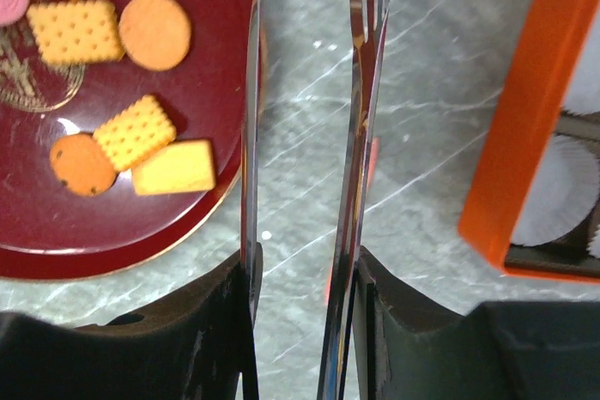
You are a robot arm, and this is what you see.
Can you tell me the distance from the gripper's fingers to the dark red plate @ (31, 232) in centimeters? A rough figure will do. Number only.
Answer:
24
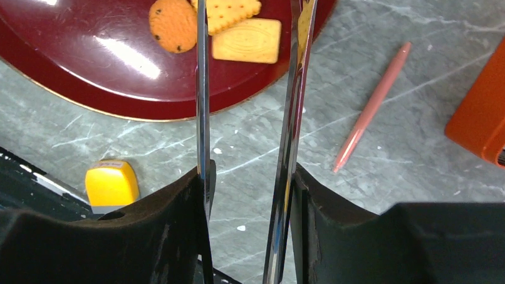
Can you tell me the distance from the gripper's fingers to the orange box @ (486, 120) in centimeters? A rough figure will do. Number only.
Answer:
23
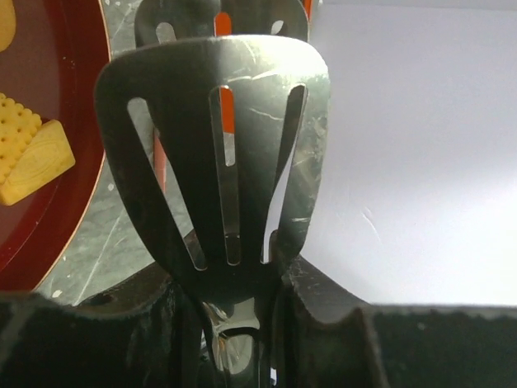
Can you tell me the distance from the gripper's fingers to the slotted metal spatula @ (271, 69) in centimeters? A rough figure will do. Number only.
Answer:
9
